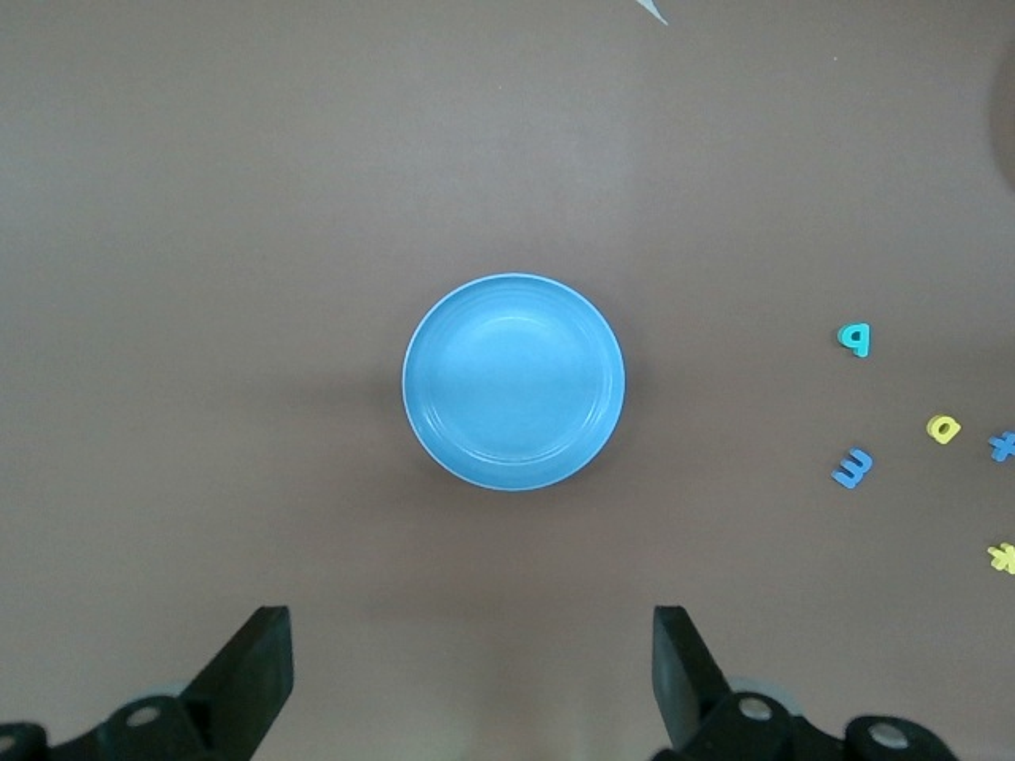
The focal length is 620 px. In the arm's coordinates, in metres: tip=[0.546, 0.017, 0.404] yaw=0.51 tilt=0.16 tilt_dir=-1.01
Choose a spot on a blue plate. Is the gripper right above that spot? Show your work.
Blue plate: pixel (513, 373)
Going straight down, the gripper lands at: (496, 347)
Gap right in the picture ~ 0.014 m
Gap up in the picture ~ -0.024 m
Picture right, in the arm's axes = (cos(yaw), sin(yaw)) = (cos(0.51), sin(0.51)) = (0.873, 0.488)
Picture up, in the arm's axes = (-sin(yaw), cos(yaw)) = (-0.488, 0.873)
Move = gap right * picture right + gap up * picture up = 0.014 * (0.873, 0.488) + (-0.024) * (-0.488, 0.873) = (0.024, -0.014) m
New position = tip + move = (0.546, 0.017) + (0.024, -0.014) = (0.570, 0.003) m
Distance to move = sqrt(0.024**2 + (-0.014)**2) = 0.028 m
Lined up (within 0.02 m)? 0.028 >= 0.02, so no
